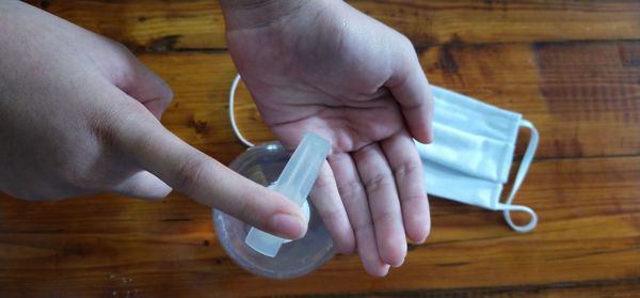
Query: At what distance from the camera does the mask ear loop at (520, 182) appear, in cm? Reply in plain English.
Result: The z-distance from the camera to the mask ear loop at (520, 182) is 75.6 cm.
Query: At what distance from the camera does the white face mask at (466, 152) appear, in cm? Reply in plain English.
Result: The z-distance from the camera to the white face mask at (466, 152) is 76.7 cm.
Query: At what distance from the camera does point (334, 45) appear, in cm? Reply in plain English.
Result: The z-distance from the camera to point (334, 45) is 64.1 cm.
